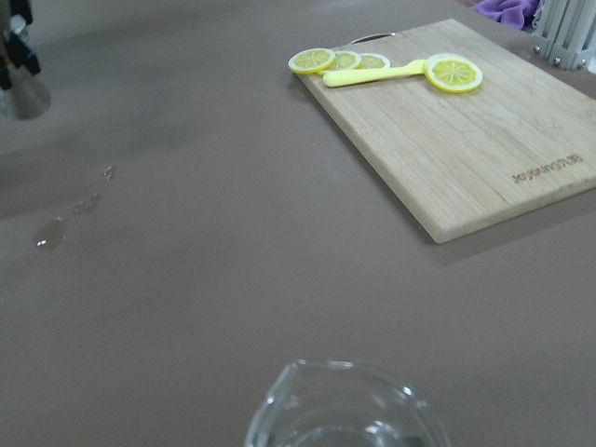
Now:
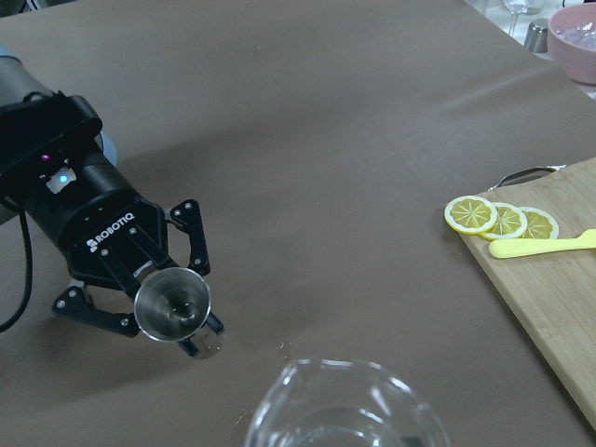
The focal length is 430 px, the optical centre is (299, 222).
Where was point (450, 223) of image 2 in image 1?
[291, 68]
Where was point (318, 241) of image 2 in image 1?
[165, 96]
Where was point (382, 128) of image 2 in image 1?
[249, 21]
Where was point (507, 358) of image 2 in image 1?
[329, 159]
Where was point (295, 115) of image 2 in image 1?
[169, 17]
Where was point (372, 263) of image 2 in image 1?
[216, 106]
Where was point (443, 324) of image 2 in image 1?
[273, 142]
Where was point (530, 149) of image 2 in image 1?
[382, 28]
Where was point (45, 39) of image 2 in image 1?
out of view
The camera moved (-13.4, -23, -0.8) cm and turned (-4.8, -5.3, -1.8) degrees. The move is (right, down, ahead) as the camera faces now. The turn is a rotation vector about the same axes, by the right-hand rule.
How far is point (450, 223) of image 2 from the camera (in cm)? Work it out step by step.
In image 1: (291, 68)
Lens distortion: small
With the camera's turn undone = (291, 68) rotated by (4.8, 5.3, 1.8) degrees = (337, 26)
Parallax in y = 26 − 223 = -197 px
Pixels from centre = 26 − 222 = -196 px
Depth = (focal length × move down − pixels from centre × move ahead) ÷ parallax = (430 × (-23) − (-196) × (-0.8)) ÷ (-197) = (-9890 − 156.8) ÷ (-197) = -10046.8 ÷ (-197) = 51.0 cm
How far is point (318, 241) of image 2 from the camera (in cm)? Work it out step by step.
In image 1: (165, 96)
Lens distortion: small
With the camera's turn undone = (165, 96) rotated by (4.8, 5.3, 1.8) degrees = (209, 56)
Parallax in y = 56 − 241 = -185 px
Pixels from centre = 56 − 222 = -166 px
Depth = (focal length × move down − pixels from centre × move ahead) ÷ parallax = (430 × (-23) − (-166) × (-0.8)) ÷ (-185) = (-9890 − 132.8) ÷ (-185) = -10022.8 ÷ (-185) = 54.2 cm
